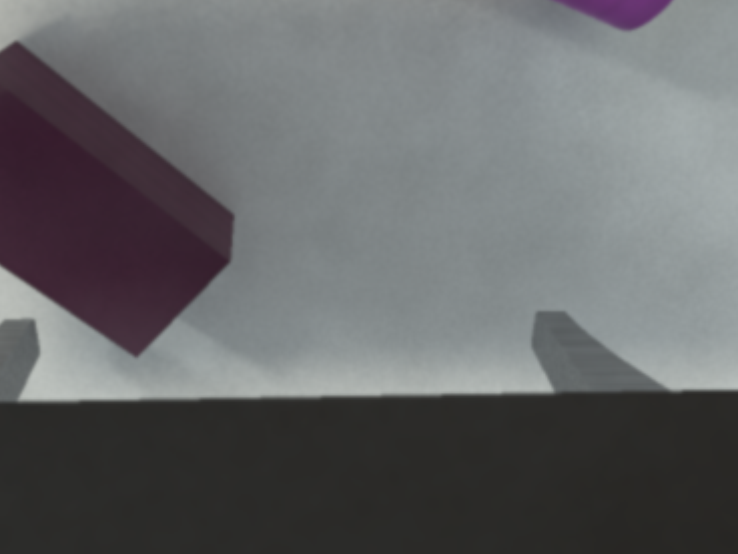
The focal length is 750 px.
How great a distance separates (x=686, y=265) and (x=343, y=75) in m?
0.069

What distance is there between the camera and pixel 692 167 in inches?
4.96

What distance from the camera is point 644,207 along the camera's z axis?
0.421ft

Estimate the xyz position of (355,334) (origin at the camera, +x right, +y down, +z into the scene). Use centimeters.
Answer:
(-0.2, 1.0, 13.3)

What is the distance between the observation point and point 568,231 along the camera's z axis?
0.422 feet

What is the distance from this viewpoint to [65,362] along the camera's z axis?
0.128 m

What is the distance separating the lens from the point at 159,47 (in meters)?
0.106

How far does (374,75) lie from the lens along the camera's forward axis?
112 millimetres

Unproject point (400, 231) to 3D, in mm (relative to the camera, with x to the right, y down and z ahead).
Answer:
(5, -7, 125)

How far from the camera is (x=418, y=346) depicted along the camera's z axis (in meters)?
0.136

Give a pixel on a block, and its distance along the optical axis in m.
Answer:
(67, 199), 0.097 m

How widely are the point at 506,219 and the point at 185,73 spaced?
0.056 meters

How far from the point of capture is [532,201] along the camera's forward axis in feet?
0.410
